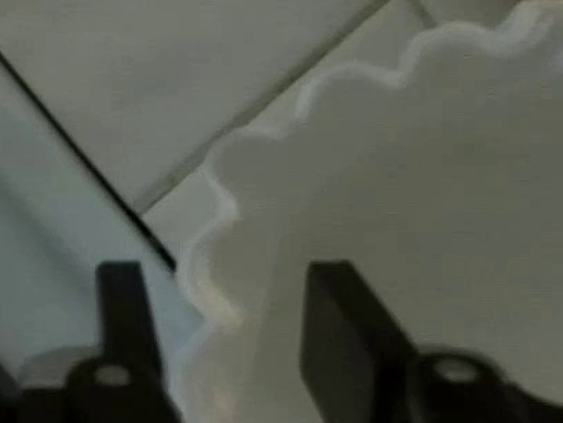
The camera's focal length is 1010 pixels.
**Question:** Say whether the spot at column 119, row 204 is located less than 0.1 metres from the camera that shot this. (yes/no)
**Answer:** no

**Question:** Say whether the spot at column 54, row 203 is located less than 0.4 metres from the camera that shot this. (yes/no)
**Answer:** yes

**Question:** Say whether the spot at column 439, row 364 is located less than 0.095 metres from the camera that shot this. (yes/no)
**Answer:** no

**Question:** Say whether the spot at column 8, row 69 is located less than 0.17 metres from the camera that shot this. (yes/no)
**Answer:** no

